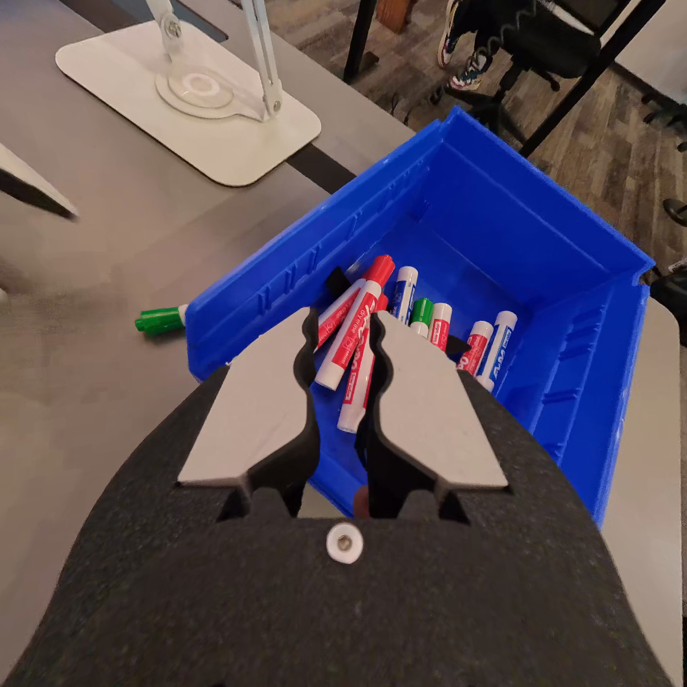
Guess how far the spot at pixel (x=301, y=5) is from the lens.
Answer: Depth: 1779 mm.
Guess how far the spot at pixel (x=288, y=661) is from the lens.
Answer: Depth: 38 mm.
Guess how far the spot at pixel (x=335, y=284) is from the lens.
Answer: Depth: 250 mm.
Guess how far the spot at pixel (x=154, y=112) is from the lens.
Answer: Depth: 288 mm.
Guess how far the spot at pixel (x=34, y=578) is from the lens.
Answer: Depth: 159 mm.
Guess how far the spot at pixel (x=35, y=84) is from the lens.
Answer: Depth: 268 mm.
